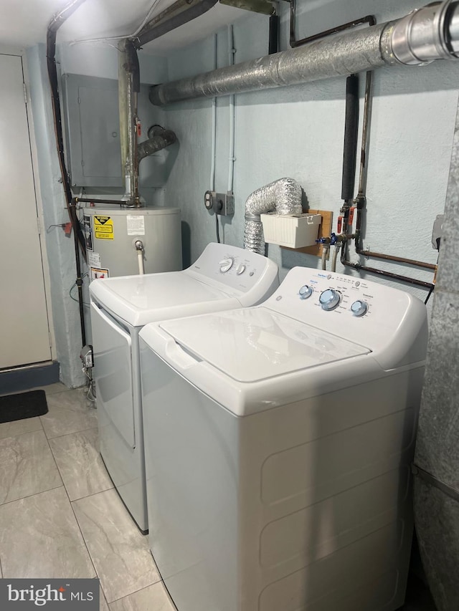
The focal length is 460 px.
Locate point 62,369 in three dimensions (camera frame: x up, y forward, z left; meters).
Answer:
(-0.46, 3.31, 1.20)

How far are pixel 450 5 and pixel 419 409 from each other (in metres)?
1.11

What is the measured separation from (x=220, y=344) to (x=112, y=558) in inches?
43.4

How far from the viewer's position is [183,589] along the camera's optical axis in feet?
5.01

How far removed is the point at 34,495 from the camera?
219 centimetres

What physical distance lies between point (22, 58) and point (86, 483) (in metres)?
2.49

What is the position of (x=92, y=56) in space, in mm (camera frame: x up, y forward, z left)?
(1501, 2783, 826)

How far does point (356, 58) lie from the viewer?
1.55 m

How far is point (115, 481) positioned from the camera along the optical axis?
7.24 ft

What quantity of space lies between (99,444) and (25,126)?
2.01m

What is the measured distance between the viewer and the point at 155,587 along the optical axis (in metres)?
1.73

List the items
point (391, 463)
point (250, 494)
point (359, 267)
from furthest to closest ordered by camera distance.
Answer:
1. point (359, 267)
2. point (391, 463)
3. point (250, 494)

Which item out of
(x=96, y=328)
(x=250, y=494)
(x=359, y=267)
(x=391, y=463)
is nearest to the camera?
(x=250, y=494)

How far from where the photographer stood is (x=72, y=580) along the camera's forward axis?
1.74m

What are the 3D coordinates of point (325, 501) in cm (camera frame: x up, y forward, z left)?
(-55, 130, -27)

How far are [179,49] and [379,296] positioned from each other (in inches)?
87.2

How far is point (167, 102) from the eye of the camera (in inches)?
114

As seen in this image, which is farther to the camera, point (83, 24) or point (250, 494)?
point (83, 24)

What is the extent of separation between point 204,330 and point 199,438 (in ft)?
1.22

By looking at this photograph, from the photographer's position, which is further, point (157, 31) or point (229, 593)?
point (157, 31)

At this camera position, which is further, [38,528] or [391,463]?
[38,528]

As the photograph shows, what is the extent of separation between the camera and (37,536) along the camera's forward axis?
1944 mm

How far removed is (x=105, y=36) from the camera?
2.57m
